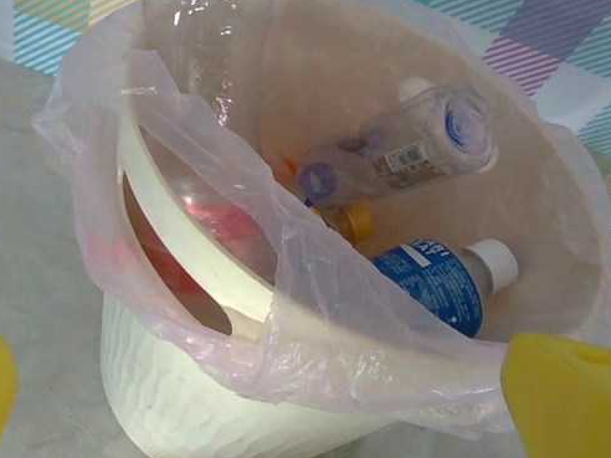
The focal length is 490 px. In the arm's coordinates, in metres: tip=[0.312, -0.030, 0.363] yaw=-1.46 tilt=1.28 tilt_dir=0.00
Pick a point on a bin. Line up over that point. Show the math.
Bin: at (174, 399)
Spot straight below the gripper: below the picture
Offset right in the picture: about 0.022 m
Offset up in the picture: about 0.067 m
Picture right, in the arm's axes = (cos(yaw), sin(yaw)) = (cos(-1.46), sin(-1.46)) = (0.111, -0.994)
Picture up, in the arm's axes = (-sin(yaw), cos(yaw)) = (0.994, 0.111)
Move = offset right * picture right + offset up * picture up = 0.022 * (0.111, -0.994) + 0.067 * (0.994, 0.111) = (0.069, -0.014) m
Target = tip + move = (0.312, -0.030) + (0.069, -0.014) = (0.381, -0.044) m
Distance to move = sqrt(0.069^2 + (-0.014)^2) = 0.070 m
Lined up before the move (within 0.02 m)? 0.070 >= 0.02, so no
